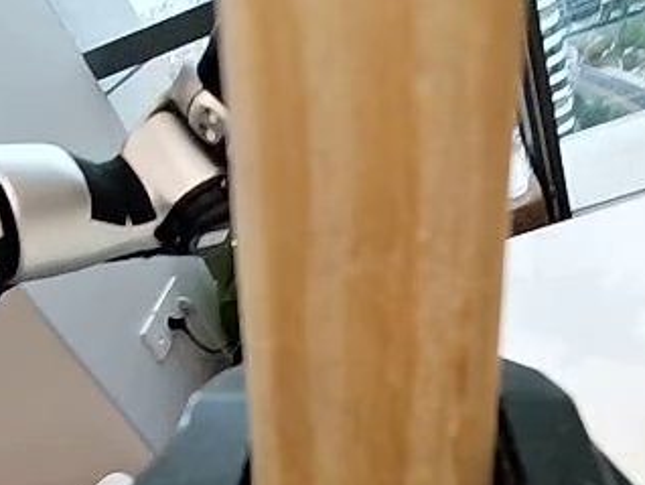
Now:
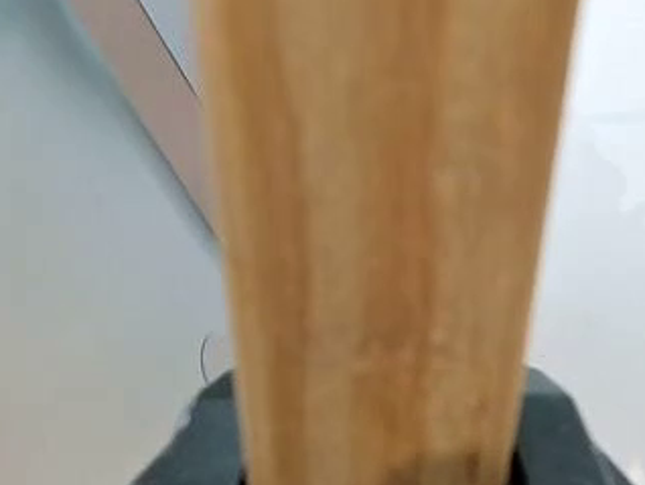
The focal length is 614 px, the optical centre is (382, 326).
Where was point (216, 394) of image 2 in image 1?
on the gripper
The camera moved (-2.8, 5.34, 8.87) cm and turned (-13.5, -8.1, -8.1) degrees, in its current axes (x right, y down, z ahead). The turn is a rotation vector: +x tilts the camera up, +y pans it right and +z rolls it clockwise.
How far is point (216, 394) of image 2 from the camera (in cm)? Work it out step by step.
Match in image 1: it moves with the camera, so can't triangulate
Estimated depth ~ 7.6 cm
